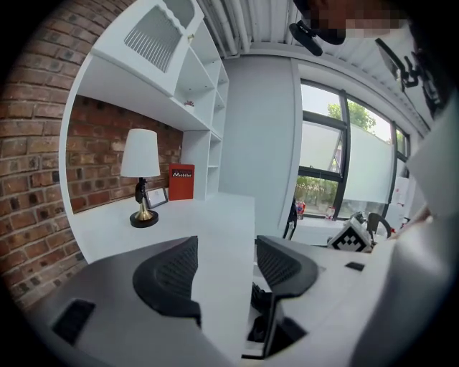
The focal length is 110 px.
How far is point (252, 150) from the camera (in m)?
1.244
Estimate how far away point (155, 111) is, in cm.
41.4
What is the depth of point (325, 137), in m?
1.398
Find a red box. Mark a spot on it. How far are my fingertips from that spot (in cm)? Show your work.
Where the fingertips would meet: pixel (236, 231), depth ≈ 11.0 cm
Red box: pixel (181, 180), depth ≈ 72.2 cm
Forward = object depth − fingertip depth = 72.2 − 11.0 = 61.2 cm
Right of the fingertips ≈ -33.8 cm
Down from the fingertips ≈ -6.1 cm
Straight-line distance = √(forward² + right² + down²) = √(61.2² + (-33.8)² + (-6.1)²) = 70.2 cm
